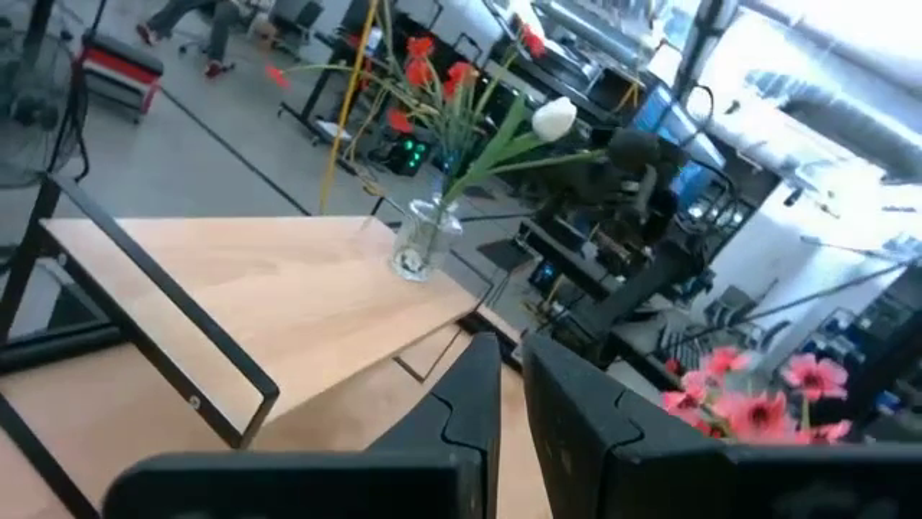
Q1. Along the line the hand is pointing, how far ahead of the fingertips does the vase at pixel [430, 225] lie?
A: 42.5 centimeters
B: 72.5 centimeters
A1. A

